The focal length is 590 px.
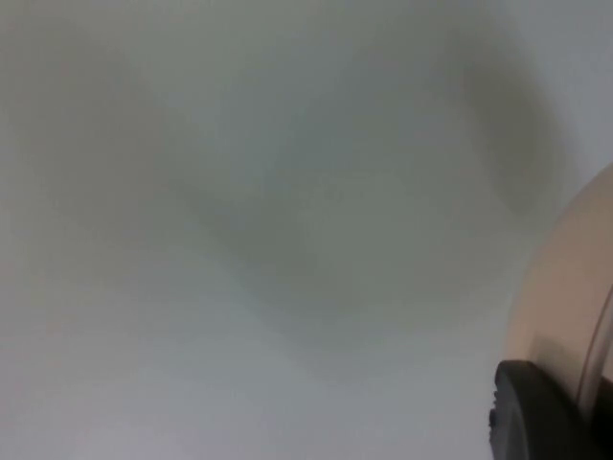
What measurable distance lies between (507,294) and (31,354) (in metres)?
0.212

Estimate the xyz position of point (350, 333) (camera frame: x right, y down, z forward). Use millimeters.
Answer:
(18, 42, 266)

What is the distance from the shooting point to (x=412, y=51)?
249 millimetres

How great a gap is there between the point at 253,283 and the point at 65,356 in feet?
0.285

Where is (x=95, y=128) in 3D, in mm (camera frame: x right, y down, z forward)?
(-89, -46, 244)

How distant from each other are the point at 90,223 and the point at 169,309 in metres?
0.049

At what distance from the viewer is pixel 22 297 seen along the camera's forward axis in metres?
0.252

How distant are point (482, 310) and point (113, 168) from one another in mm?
174

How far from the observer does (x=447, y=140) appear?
256mm

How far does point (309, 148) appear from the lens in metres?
0.251

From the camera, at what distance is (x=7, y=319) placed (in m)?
0.253

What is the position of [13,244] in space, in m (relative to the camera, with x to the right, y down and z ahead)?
(-0.124, 0.002, 0.249)

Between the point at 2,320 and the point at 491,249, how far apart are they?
21.6 cm

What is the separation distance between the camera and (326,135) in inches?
9.90

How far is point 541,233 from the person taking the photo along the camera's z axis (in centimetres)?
26.6

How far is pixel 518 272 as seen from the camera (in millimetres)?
268

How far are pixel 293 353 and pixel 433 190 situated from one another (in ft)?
0.314

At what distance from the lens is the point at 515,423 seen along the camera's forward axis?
0.102m
